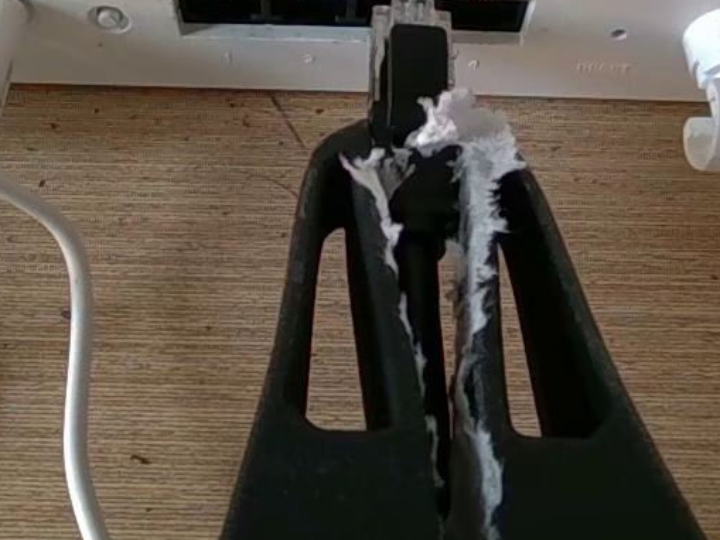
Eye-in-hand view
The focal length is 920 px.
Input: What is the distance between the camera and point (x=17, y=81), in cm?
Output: Approx. 15.7 cm.
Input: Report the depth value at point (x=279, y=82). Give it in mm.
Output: Approx. 156 mm.
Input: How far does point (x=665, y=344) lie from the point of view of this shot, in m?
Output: Approx. 0.148 m.
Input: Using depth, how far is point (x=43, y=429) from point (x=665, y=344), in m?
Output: Approx. 0.096 m.
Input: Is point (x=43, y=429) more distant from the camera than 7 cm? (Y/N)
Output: Y.
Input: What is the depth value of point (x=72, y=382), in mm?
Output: Approx. 137 mm.
